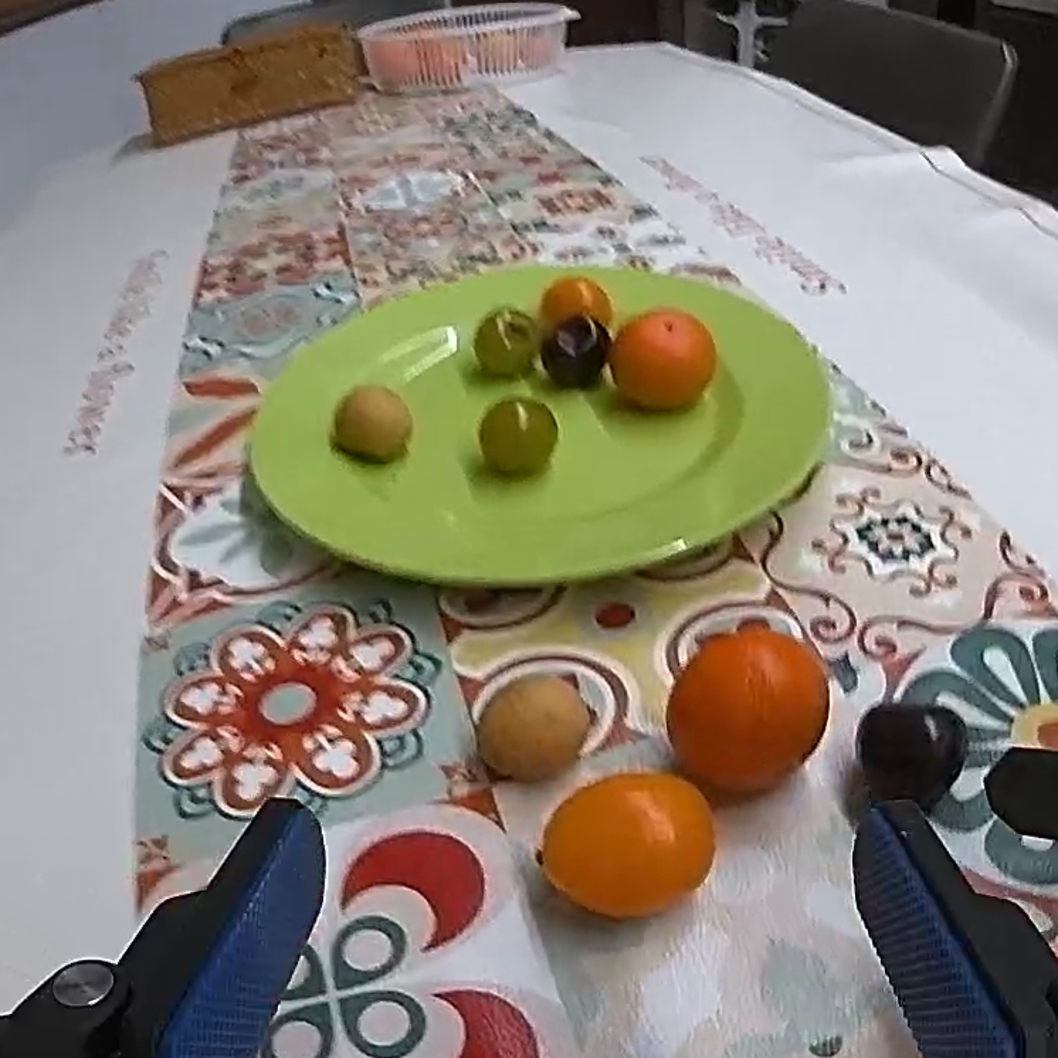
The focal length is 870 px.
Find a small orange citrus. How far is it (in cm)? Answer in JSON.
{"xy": [634, 838], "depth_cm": 17.7}
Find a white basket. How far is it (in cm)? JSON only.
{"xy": [468, 46], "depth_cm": 82.3}
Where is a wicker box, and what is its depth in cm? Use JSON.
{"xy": [295, 71], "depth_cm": 82.5}
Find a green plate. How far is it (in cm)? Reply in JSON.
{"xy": [634, 487], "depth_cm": 29.6}
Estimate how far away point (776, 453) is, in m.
0.285
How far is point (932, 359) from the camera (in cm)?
36.9
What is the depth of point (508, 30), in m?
0.825
